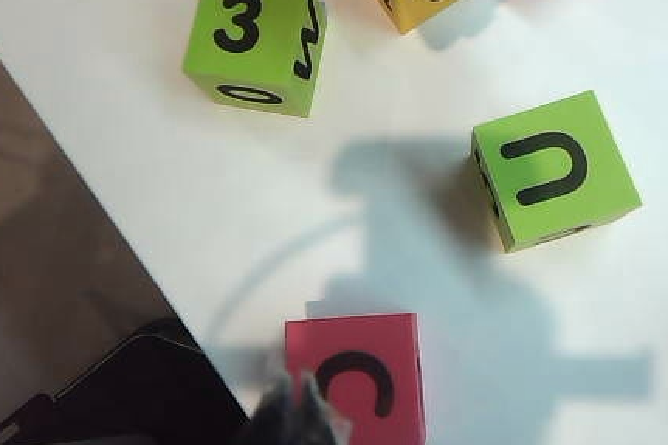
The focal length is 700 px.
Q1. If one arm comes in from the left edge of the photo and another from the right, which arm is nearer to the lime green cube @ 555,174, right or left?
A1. Right

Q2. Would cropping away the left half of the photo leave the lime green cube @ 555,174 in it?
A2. Yes

